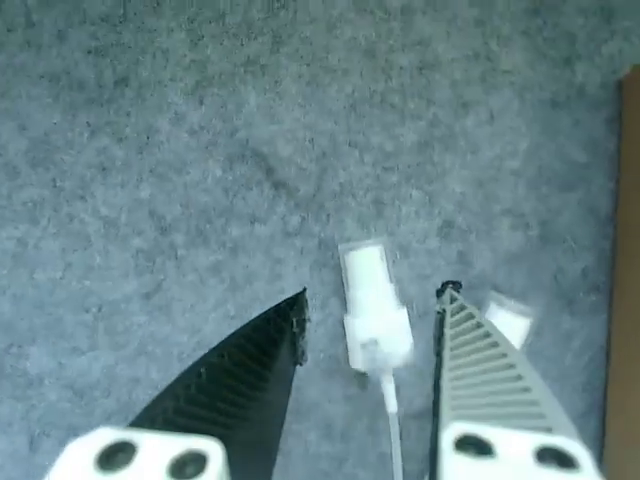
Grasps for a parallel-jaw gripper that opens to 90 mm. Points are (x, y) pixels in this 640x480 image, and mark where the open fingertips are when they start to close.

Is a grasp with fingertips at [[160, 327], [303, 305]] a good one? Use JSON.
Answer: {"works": false, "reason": "misses"}

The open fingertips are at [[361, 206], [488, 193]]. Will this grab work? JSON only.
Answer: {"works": false, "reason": "misses"}

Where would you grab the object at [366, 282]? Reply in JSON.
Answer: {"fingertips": [[317, 335], [441, 325]]}

